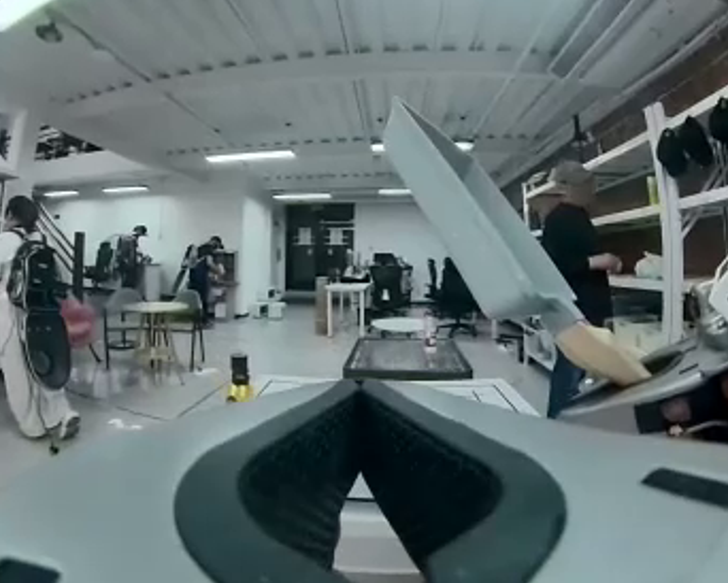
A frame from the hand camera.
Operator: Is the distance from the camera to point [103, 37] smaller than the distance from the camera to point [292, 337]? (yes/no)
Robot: Yes.
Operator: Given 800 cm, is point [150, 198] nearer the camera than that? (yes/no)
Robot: Yes.
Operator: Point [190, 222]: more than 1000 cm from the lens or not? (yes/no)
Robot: No.
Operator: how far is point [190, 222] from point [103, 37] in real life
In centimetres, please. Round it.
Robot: Approx. 339 cm.
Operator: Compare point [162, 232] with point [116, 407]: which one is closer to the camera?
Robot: Point [116, 407].
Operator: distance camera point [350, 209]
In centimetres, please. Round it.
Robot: Approx. 517 cm.
